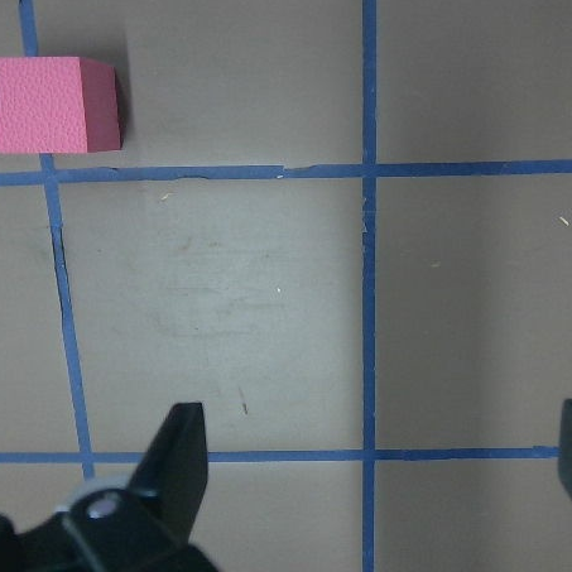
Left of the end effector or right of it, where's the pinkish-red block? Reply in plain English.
It's left for the pinkish-red block.
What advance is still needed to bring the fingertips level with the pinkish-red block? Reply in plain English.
It's 23.1 centimeters.
